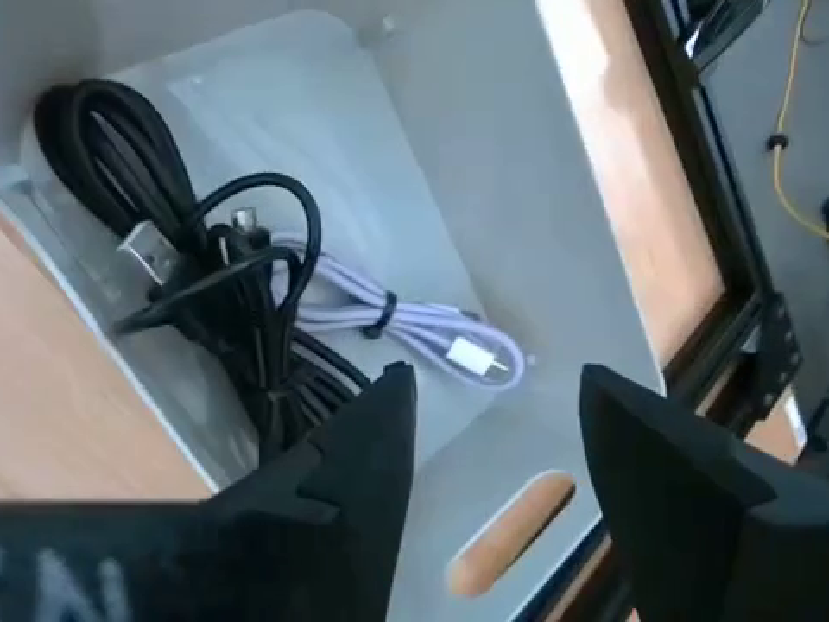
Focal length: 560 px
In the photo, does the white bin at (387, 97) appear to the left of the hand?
yes
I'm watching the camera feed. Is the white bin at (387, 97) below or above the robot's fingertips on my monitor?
above
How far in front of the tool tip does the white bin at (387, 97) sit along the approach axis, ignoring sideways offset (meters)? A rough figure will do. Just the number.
0.12
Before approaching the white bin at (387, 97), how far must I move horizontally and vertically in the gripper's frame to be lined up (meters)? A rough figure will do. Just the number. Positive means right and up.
[-0.03, 0.06]
